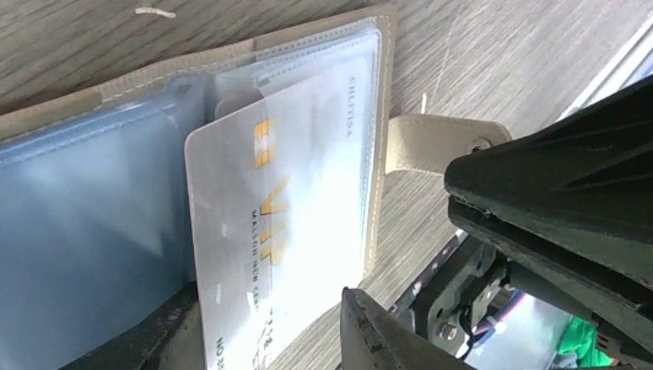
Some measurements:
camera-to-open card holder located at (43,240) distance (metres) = 0.102
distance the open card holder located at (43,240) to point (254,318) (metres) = 0.075
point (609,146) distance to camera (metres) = 0.154
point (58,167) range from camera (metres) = 0.101
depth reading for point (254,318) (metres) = 0.160
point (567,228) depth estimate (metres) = 0.136
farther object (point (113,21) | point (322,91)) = point (322,91)
